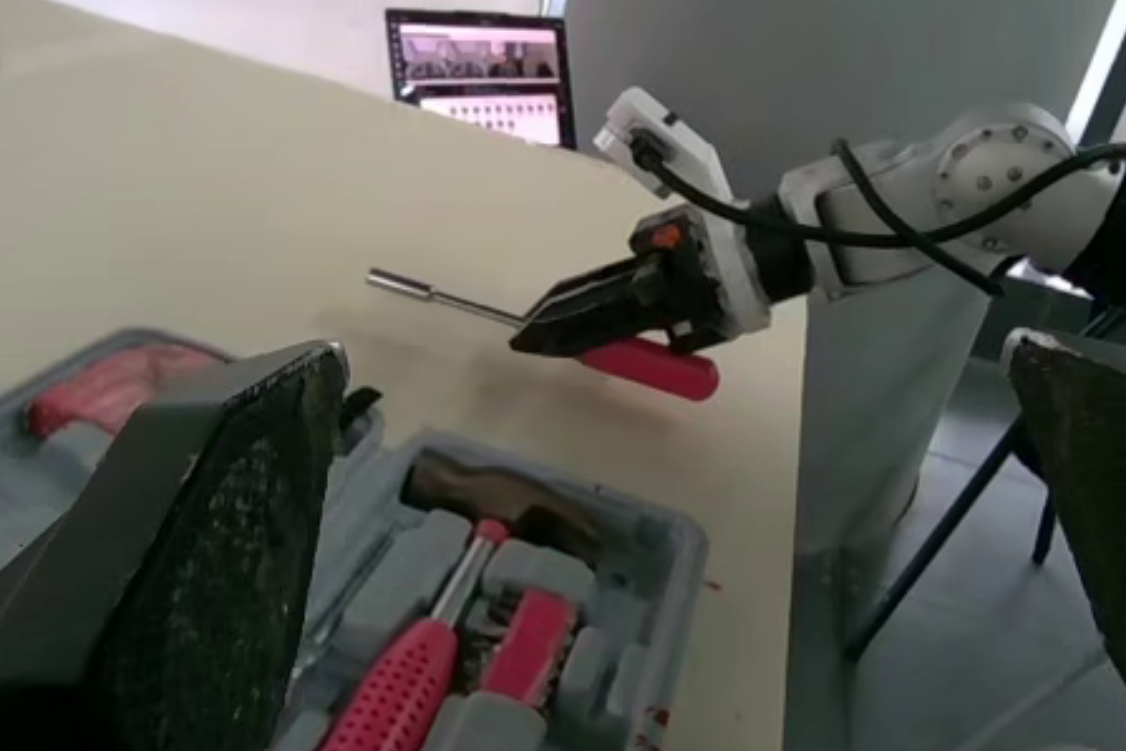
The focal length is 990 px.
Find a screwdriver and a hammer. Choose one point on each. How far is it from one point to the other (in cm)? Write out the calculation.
Screwdriver: at (633, 359), depth ≈ 44.8 cm
Hammer: at (482, 492), depth ≈ 33.9 cm
Difference across the image ≈ 6.6 cm
Depth difference = 44.8 − 33.9 = 10.9 cm
Total distance = √(difference across the image² + depth difference²) = √(6.6² + 10.9²) = 12.7 cm
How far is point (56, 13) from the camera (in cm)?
84.1
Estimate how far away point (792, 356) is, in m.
0.516
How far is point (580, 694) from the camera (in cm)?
26.6
